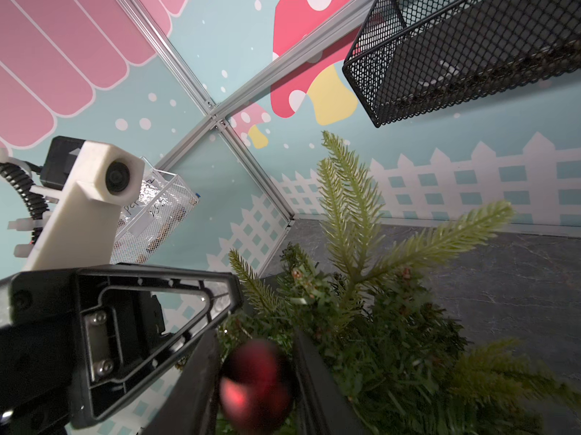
(1) how far is the hand from the red ornament at pixel (255, 387) at the finger tips
Solution: 2.5 cm.
